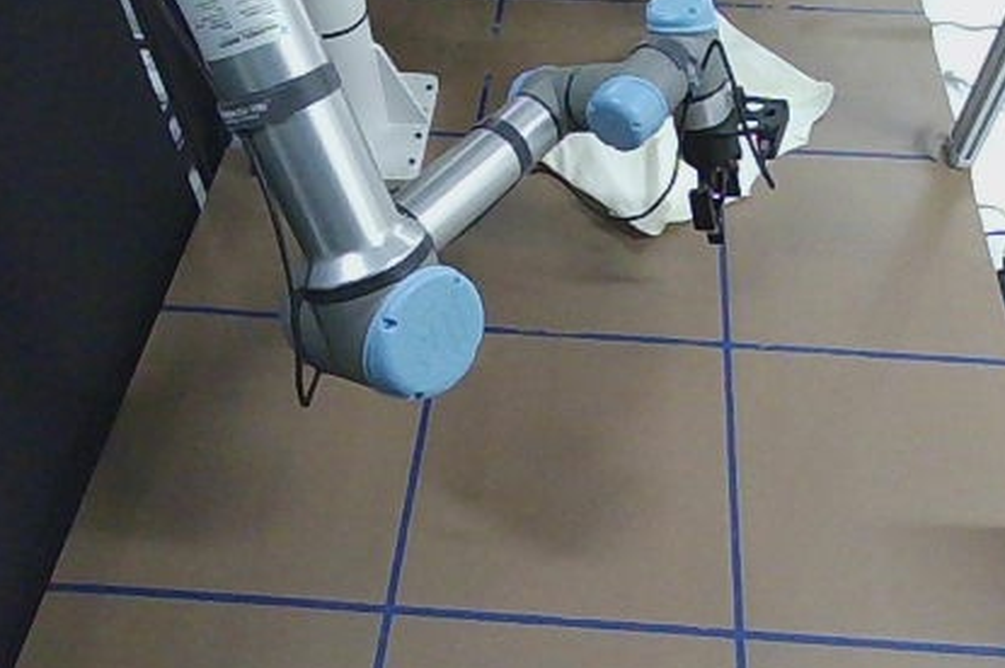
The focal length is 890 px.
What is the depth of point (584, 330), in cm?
125.2
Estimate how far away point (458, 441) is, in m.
1.150
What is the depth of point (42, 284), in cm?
105.5
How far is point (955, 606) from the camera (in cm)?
102.5
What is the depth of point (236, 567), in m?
1.050
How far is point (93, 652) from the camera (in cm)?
99.0
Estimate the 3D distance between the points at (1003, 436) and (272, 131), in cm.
96.1
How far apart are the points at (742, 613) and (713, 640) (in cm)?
4.7
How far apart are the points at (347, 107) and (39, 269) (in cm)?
58.1
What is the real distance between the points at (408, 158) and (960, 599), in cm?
99.9
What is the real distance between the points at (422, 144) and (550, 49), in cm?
34.1
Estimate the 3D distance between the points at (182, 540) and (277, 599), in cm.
14.4
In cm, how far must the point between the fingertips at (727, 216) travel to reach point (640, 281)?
16.5
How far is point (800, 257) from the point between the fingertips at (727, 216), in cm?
18.3
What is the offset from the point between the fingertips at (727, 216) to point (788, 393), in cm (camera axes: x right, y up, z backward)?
7.7, -23.8, 1.8
